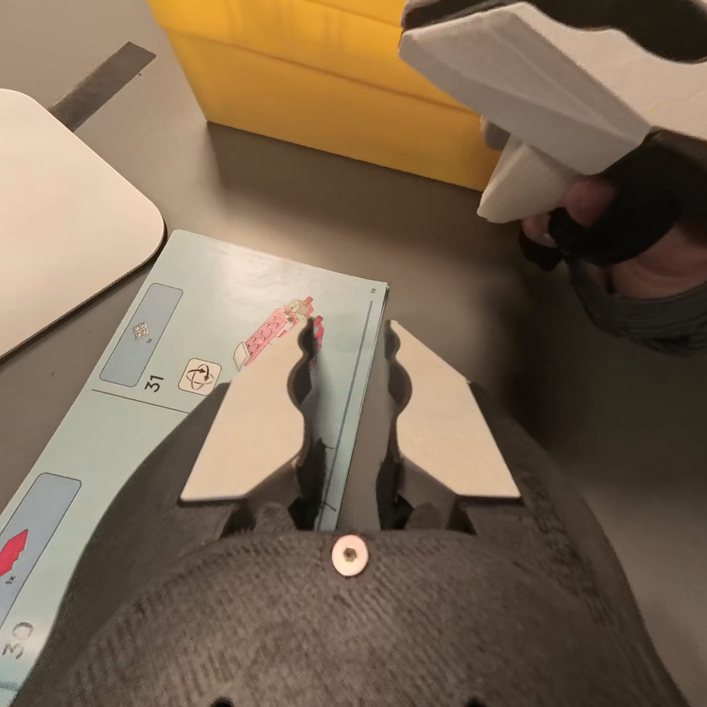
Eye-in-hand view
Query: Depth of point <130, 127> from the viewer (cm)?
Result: 19.0 cm.
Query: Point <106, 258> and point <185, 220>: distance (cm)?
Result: That's roughly 4.5 cm.
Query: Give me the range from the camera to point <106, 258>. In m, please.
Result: Somewhere near 0.154 m.
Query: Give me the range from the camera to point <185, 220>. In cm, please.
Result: Estimated at 17.2 cm.
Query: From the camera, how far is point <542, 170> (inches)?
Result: It's about 3.7 in away.
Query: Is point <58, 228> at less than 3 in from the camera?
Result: no
